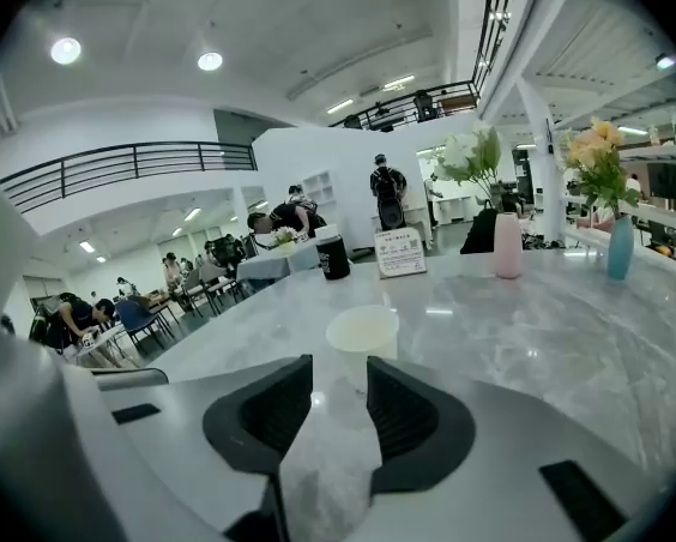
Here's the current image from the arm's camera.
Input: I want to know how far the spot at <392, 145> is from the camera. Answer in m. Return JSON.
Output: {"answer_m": 2.996}
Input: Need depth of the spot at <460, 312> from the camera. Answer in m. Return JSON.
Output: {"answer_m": 0.249}
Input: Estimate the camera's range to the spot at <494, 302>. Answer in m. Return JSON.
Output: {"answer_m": 0.239}
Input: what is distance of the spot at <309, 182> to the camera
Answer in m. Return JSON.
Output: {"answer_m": 3.617}
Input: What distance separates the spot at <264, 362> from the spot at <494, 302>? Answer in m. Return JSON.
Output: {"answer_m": 0.379}
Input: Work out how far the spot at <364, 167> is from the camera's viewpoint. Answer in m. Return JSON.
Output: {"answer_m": 3.222}
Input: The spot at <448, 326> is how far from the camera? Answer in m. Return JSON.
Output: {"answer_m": 0.229}
